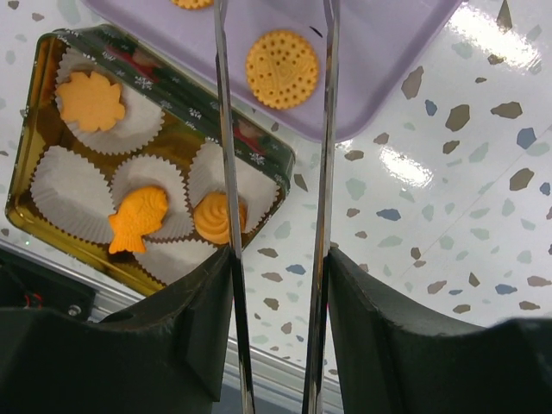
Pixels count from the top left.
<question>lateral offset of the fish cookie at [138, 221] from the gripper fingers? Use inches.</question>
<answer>4.6 in left.</answer>
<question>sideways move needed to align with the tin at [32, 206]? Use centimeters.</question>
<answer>21.0 cm left.</answer>
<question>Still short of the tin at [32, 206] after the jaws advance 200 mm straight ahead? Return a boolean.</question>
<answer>False</answer>
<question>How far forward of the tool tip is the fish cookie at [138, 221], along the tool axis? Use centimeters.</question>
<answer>8.8 cm.</answer>
